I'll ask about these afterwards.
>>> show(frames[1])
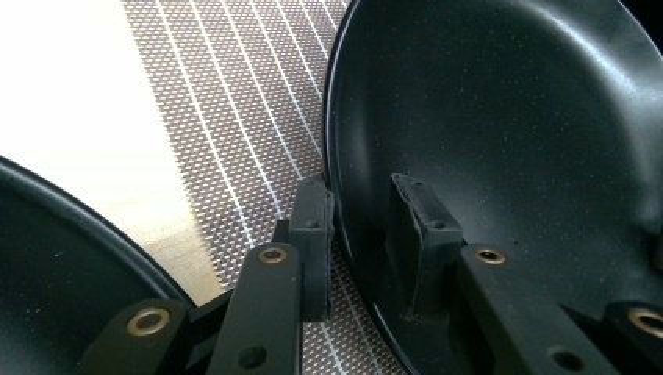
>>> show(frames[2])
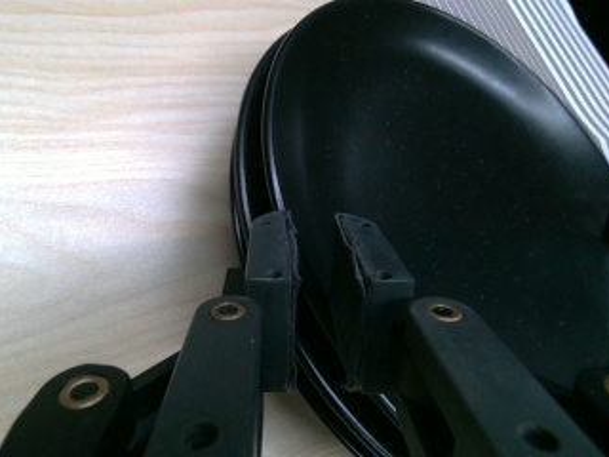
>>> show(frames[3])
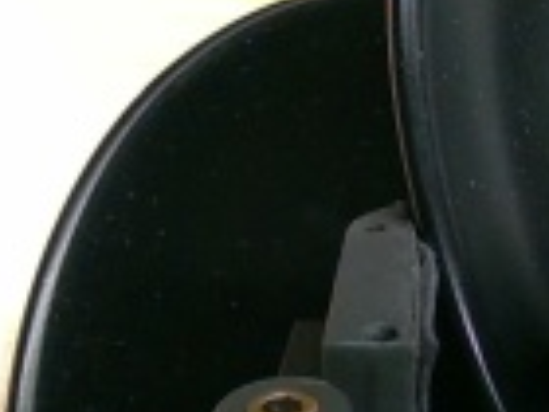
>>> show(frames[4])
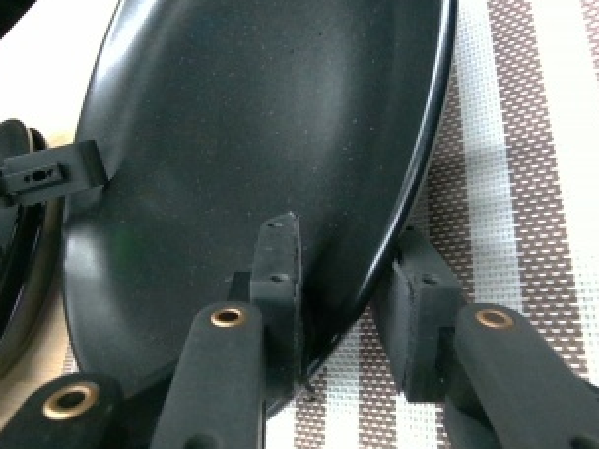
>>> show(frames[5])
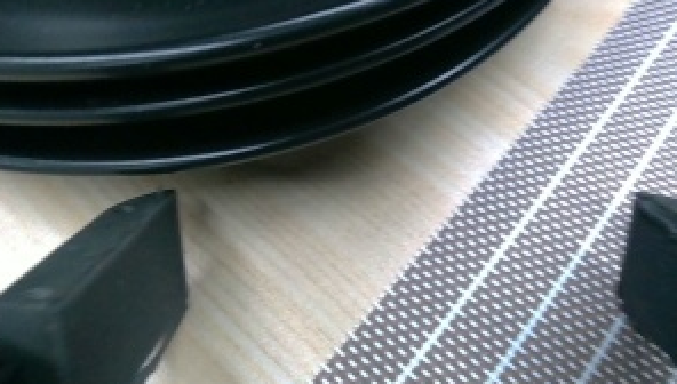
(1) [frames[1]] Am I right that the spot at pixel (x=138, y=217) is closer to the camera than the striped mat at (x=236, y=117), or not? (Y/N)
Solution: Y
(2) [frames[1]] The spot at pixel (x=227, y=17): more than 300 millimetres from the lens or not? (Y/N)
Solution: N
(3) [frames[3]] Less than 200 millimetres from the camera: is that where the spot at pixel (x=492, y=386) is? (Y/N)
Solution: Y
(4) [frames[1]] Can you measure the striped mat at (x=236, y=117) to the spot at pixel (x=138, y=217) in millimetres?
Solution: about 48 millimetres
